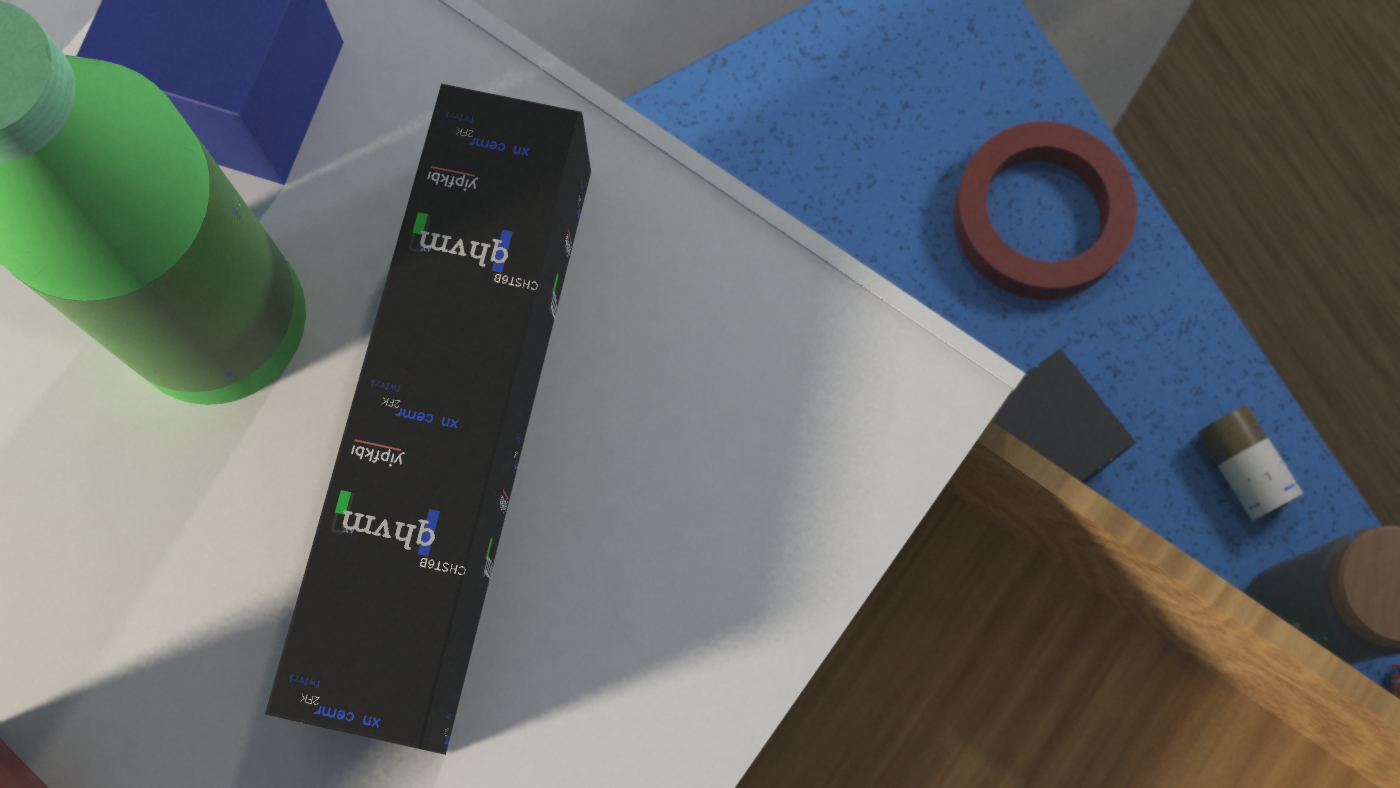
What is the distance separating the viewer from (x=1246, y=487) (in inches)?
36.59

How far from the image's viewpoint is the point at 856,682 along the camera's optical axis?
54.0 centimetres

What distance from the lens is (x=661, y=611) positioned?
1.490 ft

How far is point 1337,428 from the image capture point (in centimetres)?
168.4

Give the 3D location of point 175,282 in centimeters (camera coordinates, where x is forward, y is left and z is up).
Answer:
(38.3, 12.6, 2.7)

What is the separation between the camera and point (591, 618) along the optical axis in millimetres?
454

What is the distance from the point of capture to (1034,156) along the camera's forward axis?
3.283ft

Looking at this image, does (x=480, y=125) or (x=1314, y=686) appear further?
(x=1314, y=686)

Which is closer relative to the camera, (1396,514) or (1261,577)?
(1261,577)

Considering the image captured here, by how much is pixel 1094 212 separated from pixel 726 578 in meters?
0.618

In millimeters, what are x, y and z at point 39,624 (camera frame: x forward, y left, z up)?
(452, 188, -66)

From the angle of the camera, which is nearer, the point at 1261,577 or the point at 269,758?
the point at 269,758

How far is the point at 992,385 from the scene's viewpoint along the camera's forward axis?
0.472 m

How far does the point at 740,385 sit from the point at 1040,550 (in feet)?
0.471

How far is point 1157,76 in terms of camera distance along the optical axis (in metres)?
1.659

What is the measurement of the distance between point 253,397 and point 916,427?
0.196 meters

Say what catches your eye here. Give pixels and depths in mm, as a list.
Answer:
- box (436, 424): 422 mm

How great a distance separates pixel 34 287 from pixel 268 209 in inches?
4.69
